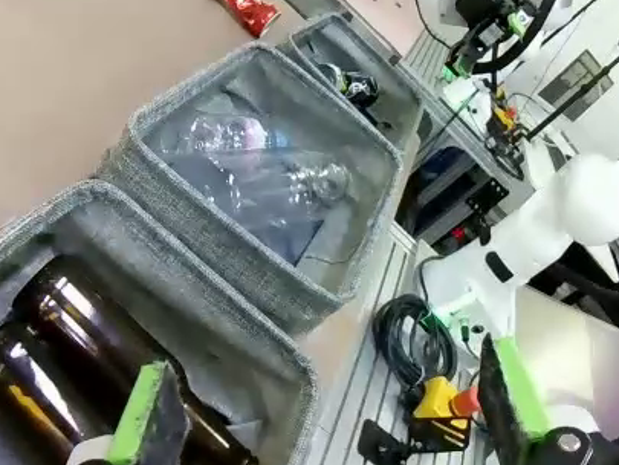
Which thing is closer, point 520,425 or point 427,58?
point 520,425

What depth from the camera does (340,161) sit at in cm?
66.0

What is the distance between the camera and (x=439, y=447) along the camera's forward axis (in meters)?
0.735

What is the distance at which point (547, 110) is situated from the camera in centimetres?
234.8

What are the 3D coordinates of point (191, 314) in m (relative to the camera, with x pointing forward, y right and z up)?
(0.385, -0.083, -0.058)

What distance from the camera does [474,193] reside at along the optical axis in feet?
6.831

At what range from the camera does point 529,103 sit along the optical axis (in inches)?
95.14

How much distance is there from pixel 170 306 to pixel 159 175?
94 millimetres

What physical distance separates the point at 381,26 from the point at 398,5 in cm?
45.3

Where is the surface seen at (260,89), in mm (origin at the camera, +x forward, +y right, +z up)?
(637, -57, 168)

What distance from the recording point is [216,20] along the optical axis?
0.772 metres

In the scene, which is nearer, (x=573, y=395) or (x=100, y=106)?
(x=100, y=106)

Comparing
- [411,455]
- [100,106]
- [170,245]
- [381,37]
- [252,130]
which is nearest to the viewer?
[170,245]

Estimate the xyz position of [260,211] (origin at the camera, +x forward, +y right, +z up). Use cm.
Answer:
(57.2, -5.1, 2.1)

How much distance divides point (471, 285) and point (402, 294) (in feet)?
0.393

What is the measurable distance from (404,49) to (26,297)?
178.2 cm

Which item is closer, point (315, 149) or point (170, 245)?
point (170, 245)

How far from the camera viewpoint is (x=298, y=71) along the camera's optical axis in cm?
61.7

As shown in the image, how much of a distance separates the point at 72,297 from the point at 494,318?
30.59 inches

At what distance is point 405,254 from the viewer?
1.028 meters

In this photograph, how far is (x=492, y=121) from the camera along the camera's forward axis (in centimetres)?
204.6

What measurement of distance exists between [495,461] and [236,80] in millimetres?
679

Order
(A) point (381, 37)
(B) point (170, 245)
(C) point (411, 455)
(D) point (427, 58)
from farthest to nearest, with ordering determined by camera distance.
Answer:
1. (D) point (427, 58)
2. (A) point (381, 37)
3. (C) point (411, 455)
4. (B) point (170, 245)
